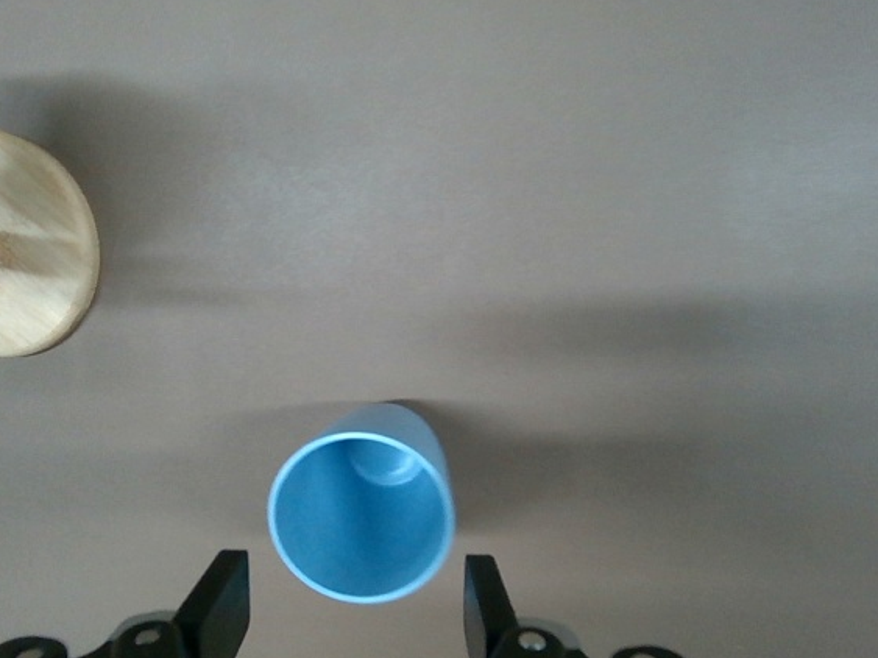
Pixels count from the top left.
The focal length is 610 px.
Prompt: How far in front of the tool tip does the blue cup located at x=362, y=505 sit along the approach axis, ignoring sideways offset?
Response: 6.9 inches in the pointing direction.

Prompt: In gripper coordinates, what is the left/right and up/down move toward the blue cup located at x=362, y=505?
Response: Move 0.3 inches left and 1.0 inches down.

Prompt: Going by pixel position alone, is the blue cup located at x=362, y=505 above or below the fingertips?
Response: The blue cup located at x=362, y=505 appears above the fingertips in the picture.

